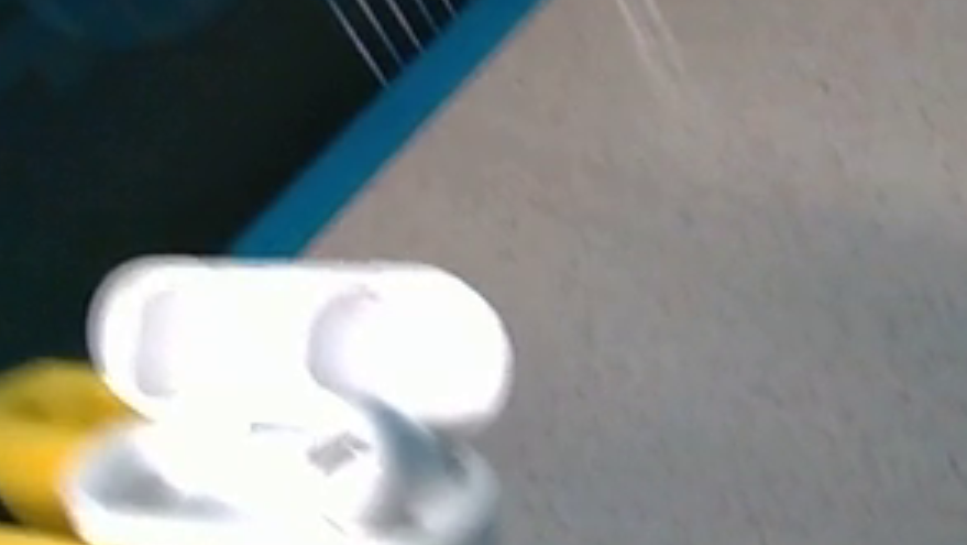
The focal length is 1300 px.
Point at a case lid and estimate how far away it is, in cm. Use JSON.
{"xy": [245, 341], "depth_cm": 17.9}
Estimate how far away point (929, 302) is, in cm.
53.8
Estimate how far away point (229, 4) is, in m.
0.798
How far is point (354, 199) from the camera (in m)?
0.789
